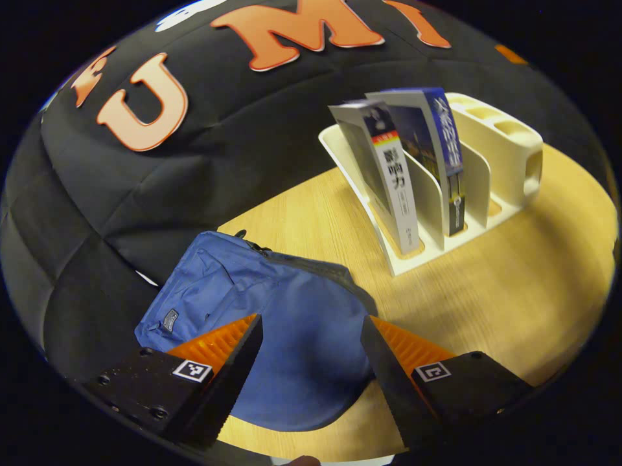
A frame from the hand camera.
As far as I can tell, pixel (153, 247) is 25.4 inches from the camera.
Of pixel (312, 366) and pixel (322, 329), the one sitting further away is pixel (322, 329).
The camera sees pixel (429, 346) at a depth of 3.5 inches.
From the viewpoint of this photo, pixel (372, 103) is 5.7 inches away.
